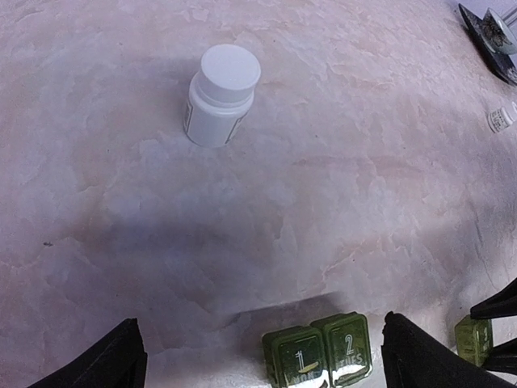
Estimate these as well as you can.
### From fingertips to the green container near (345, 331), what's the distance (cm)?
around 6.6 cm

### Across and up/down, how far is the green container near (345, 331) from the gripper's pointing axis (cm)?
4.5 cm right and 3.9 cm down

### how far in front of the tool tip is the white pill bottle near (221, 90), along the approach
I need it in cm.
around 6.5 cm

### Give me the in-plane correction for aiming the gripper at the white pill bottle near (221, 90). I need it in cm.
1.7 cm left and 7.5 cm up

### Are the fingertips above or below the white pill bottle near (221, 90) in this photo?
below

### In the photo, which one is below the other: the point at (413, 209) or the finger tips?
the finger tips

